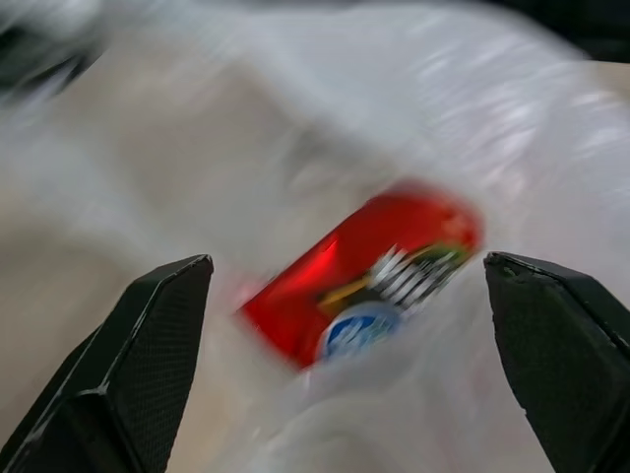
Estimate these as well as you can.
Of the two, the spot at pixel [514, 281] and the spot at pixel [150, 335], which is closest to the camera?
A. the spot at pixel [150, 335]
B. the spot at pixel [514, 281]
A. the spot at pixel [150, 335]
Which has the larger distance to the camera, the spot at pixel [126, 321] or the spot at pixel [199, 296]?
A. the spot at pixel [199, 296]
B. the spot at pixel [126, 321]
A. the spot at pixel [199, 296]
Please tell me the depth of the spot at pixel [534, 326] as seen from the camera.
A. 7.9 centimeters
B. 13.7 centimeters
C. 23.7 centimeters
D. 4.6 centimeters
A. 7.9 centimeters
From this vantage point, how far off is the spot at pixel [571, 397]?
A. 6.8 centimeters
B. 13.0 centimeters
A. 6.8 centimeters
